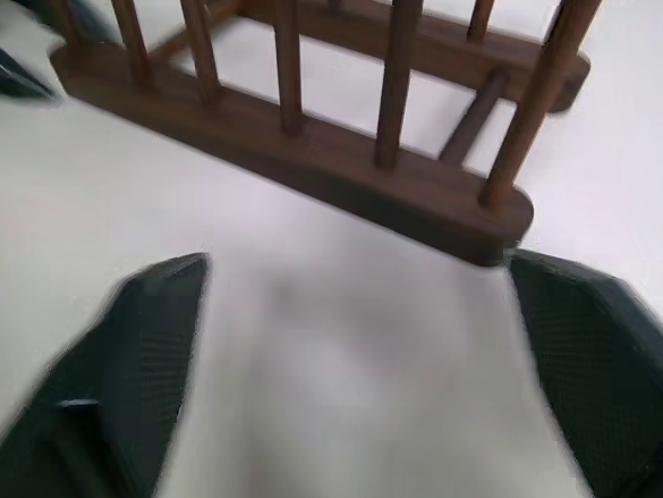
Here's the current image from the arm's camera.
What's the depth of the point at column 442, row 370 in this frame? No need to be exact. 0.12m.
Compute the depth of the point at column 551, row 50 in camera coordinates. No need to be exact. 0.11m.
In this picture, how far from the camera is the point at column 444, row 442? No need to be exact. 0.11m.
